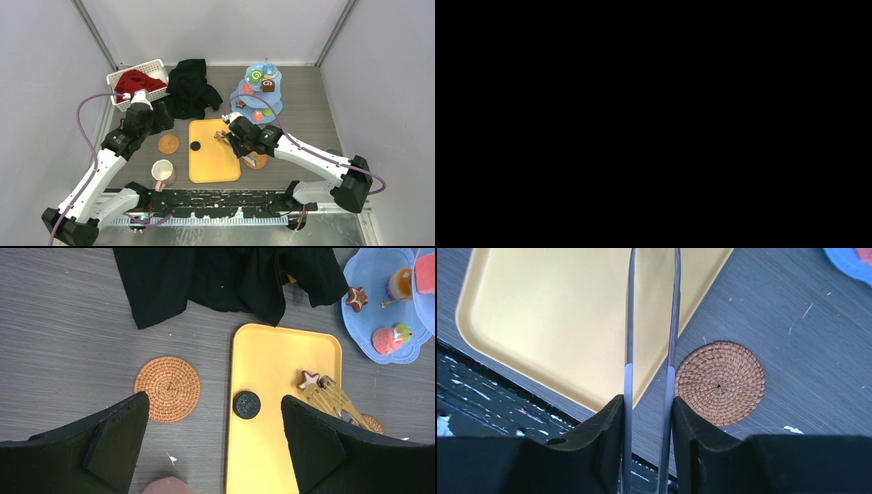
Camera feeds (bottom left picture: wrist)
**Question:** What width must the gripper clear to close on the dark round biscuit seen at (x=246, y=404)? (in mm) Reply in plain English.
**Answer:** To fit around the dark round biscuit seen at (x=246, y=404), the fingers should spread 46 mm.

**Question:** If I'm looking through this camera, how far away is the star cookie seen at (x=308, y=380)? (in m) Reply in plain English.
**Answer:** The distance from the camera to the star cookie seen at (x=308, y=380) is 0.39 m.

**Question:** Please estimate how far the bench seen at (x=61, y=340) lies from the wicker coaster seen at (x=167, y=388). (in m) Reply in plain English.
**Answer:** The straight-line distance between the bench seen at (x=61, y=340) and the wicker coaster seen at (x=167, y=388) is 0.15 m.

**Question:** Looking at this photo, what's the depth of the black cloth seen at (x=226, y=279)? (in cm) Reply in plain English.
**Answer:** The black cloth seen at (x=226, y=279) is at a depth of 34 cm.

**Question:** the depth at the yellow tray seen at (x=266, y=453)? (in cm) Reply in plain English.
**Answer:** In camera coordinates, the yellow tray seen at (x=266, y=453) has a depth of 38 cm.

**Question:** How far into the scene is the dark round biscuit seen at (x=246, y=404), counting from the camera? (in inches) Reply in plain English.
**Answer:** The distance from the camera to the dark round biscuit seen at (x=246, y=404) is 14 in.

